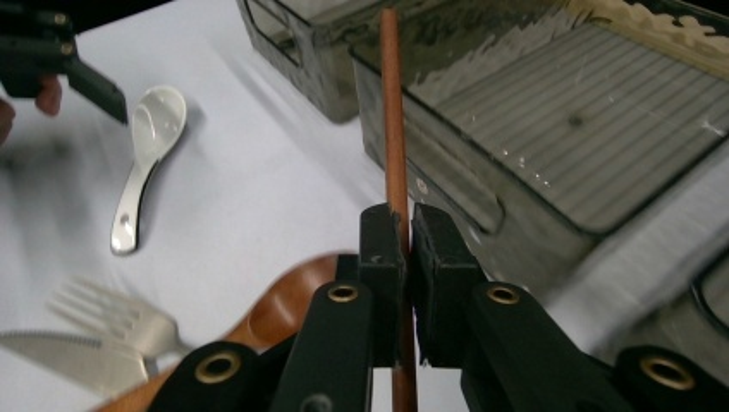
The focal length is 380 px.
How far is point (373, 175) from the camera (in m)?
0.244
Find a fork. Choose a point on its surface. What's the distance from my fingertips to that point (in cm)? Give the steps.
Where the fingertips would meet: at (393, 227), depth ≈ 11.2 cm
Fork: at (112, 315), depth ≈ 20.2 cm
Ahead = object depth − fingertip depth = 20.2 − 11.2 = 9.0 cm
Right of the fingertips ≈ -14.6 cm
Down from the fingertips ≈ 5.3 cm
Straight-line distance = √(ahead² + right² + down²) = √(9.0² + (-14.6)² + 5.3²) = 18.0 cm
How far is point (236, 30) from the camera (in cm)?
37.4
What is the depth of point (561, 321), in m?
0.179
